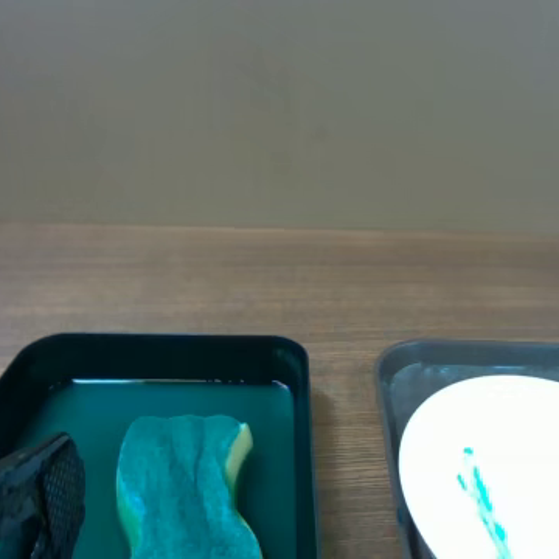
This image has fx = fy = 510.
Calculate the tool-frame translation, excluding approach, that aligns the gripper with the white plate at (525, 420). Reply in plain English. Move the gripper 0.129 m to the right and 0.161 m down.
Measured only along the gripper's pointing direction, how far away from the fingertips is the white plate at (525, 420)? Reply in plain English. 0.193 m ahead.
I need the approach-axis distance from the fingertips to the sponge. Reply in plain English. 0.130 m from the fingertips.
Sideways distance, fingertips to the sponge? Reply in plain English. 0.080 m to the left or so.
